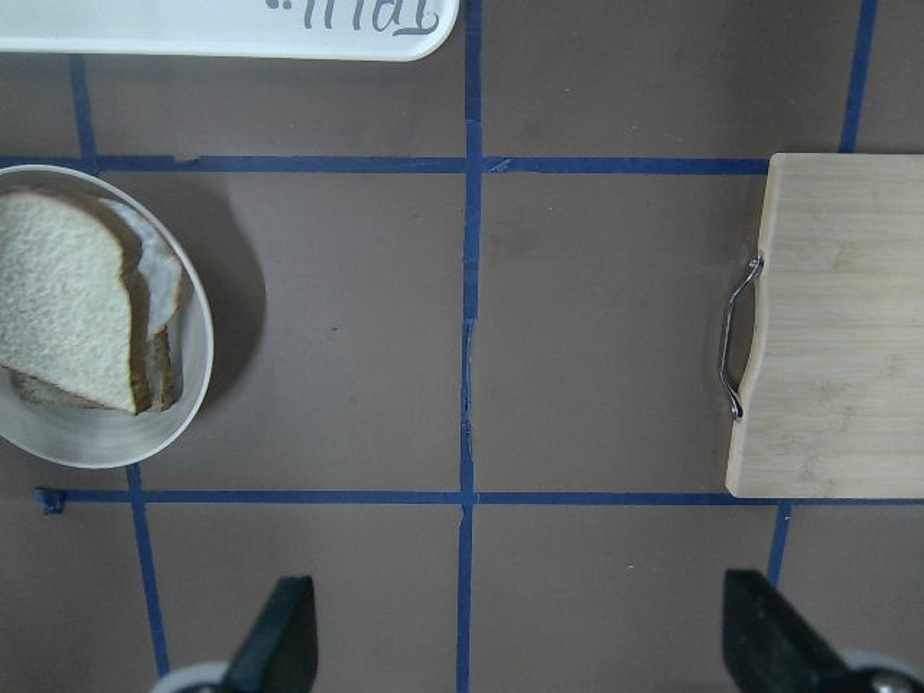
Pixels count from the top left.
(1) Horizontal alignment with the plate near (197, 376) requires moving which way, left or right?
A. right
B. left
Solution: B.
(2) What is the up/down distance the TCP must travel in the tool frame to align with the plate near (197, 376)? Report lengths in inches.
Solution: 0.2 inches up.
